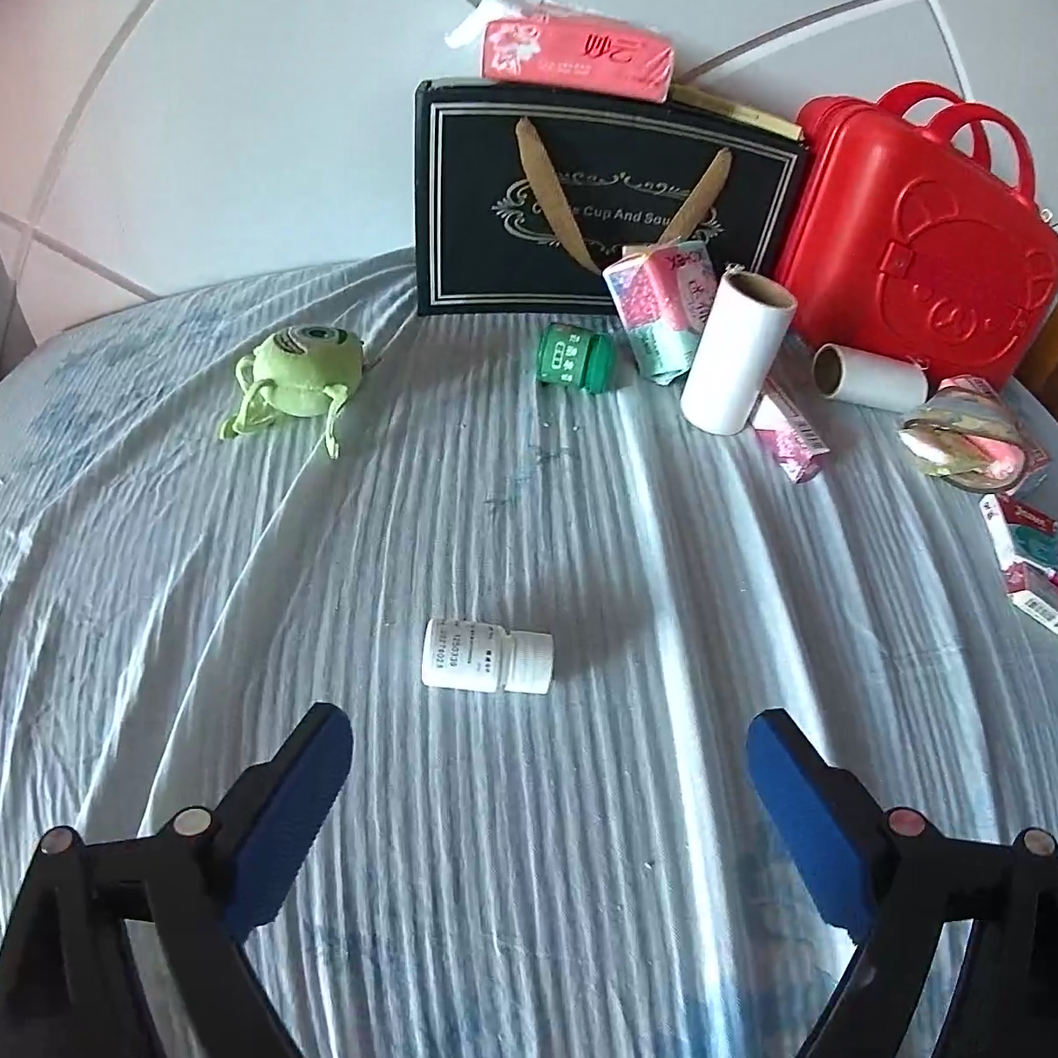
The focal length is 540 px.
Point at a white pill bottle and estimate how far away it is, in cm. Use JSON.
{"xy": [465, 656], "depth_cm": 20.1}
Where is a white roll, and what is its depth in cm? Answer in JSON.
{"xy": [751, 314], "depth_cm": 25.3}
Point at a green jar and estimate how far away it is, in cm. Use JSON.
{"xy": [572, 357], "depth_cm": 30.7}
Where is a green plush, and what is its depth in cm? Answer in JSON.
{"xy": [306, 373], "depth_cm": 26.0}
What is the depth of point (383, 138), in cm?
33.5
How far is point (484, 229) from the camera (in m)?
0.319
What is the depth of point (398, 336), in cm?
35.2
